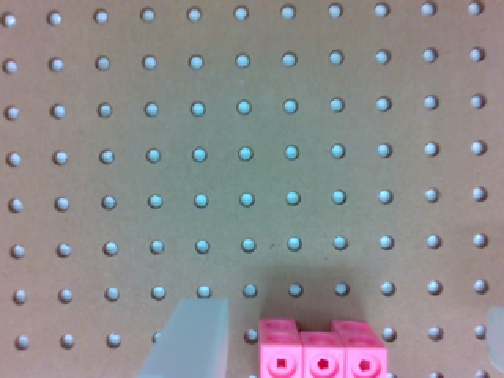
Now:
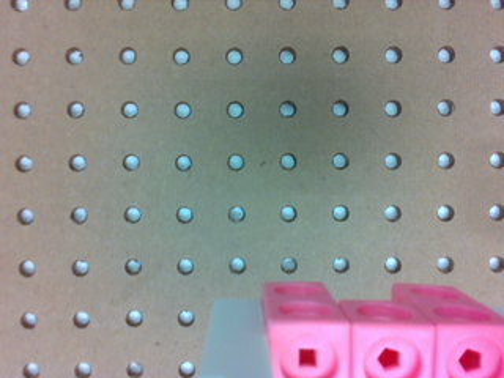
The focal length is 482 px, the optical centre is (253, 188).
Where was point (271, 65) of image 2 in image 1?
[278, 161]
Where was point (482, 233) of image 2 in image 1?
[468, 305]
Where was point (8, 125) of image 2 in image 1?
[51, 218]
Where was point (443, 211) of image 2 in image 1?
[432, 286]
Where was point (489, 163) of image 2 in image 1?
[472, 243]
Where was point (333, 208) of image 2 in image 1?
[335, 285]
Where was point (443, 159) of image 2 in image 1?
[431, 240]
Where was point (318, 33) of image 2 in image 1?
[319, 133]
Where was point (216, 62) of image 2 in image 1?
[230, 160]
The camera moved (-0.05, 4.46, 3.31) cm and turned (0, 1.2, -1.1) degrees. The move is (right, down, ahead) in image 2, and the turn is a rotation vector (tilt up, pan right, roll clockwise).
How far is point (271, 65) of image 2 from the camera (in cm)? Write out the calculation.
In image 1: (278, 161)
Lens distortion: small
Corrected for the turn = (278, 161) rotated by (0, -1.2, 1.1) degrees = (268, 161)
Shift in y = 161 - 65 = 96 px
Pixels from centre = 161 - 188 = -27 px
Depth = (focal length * move down - pixels from centre * move ahead) / shift = (482 * 4.46 - (-27) * 3.31) / 96 = (2149.72 - (-89.37)) / 96 = 2239.09 / 96 = 23.3 cm
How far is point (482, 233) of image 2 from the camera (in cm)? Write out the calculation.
In image 1: (468, 305)
Lens distortion: small
Corrected for the turn = (468, 305) rotated by (0, -1.2, 1.1) degrees = (454, 308)
Shift in y = 308 - 233 = 75 px
Pixels from centre = 308 - 188 = 120 px
Depth = (focal length * move down - pixels from centre * move ahead) / shift = (482 * 4.46 - 120 * 3.31) / 75 = (2149.72 - 397.2) / 75 = 1752.52 / 75 = 23.4 cm
